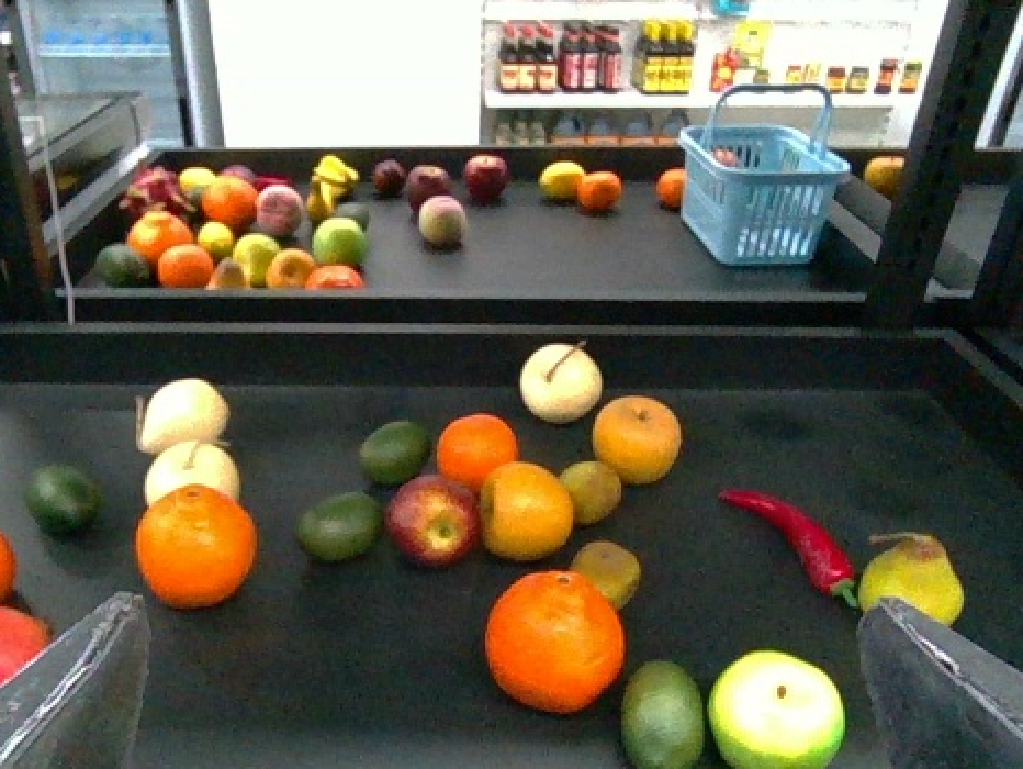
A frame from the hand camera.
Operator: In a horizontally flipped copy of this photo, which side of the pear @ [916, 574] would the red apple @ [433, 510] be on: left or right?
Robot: right
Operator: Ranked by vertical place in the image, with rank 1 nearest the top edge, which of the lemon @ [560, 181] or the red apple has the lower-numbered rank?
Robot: the lemon
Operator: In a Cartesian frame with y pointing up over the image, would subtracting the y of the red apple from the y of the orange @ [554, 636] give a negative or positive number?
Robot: negative
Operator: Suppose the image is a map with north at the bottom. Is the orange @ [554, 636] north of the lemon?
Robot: yes
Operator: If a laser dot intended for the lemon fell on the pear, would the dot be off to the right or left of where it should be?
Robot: right
